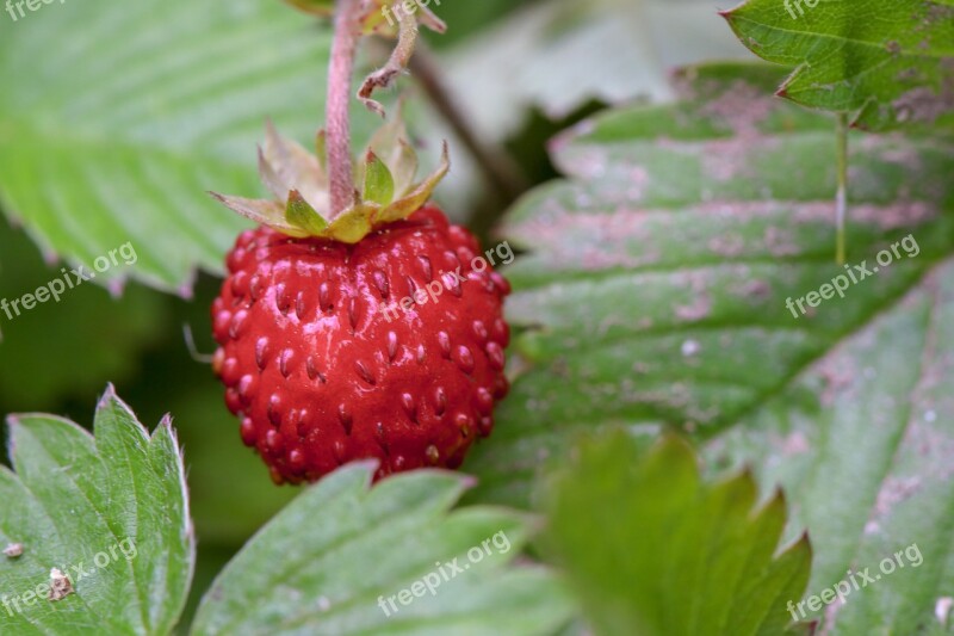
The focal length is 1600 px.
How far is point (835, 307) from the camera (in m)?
0.085
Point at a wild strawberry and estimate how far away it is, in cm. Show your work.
Position in the image: (358, 326)
Opposite edges: (270, 130), (406, 469)
Size in pixels = sqrt((406 - 270)^2 + (469 - 130)^2) = 365 px
Physical size ≈ 1.6 cm
Distance from the camera = focal length * physical size / size in pixels = 1600 * 1.6 / 365 = 7.0 cm
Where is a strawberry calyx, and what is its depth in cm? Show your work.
Position in the image: (314, 186)
Opposite edges: (216, 198), (445, 174)
Size in pixels = sqrt((445 - 216)^2 + (198 - 174)^2) = 230 px
Physical size ≈ 1.1 cm
Distance from the camera = focal length * physical size / size in pixels = 1600 * 1.1 / 230 = 7.7 cm
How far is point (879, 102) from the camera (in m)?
0.075
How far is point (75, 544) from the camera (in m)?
0.070
